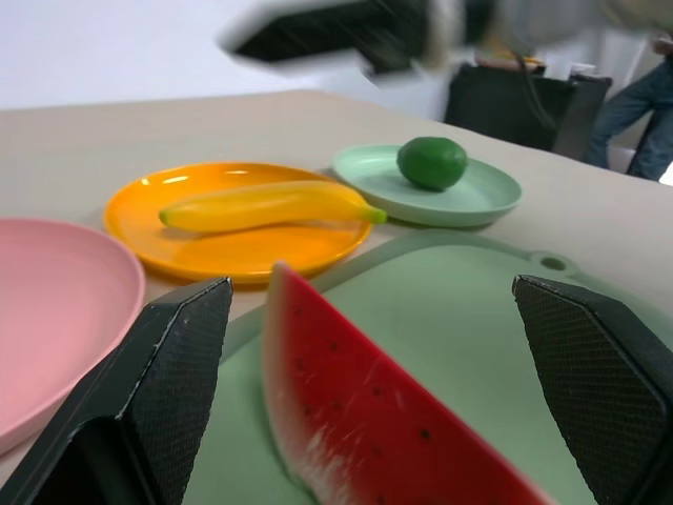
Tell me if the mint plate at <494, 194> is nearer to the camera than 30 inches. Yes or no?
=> yes
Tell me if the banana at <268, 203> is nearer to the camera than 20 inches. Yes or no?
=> yes
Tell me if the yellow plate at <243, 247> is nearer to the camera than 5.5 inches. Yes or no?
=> no
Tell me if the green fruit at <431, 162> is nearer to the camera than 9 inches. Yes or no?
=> no
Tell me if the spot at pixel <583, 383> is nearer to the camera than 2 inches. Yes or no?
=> no
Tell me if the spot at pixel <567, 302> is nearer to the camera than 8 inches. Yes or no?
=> yes
